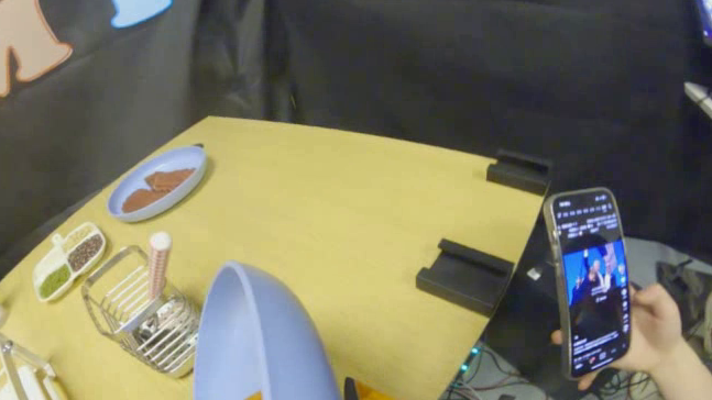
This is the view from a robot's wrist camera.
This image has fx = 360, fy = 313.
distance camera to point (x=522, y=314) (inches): 26
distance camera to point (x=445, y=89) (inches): 36
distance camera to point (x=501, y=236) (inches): 14
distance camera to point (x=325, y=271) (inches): 15
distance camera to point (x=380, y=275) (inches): 14
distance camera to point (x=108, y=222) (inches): 22
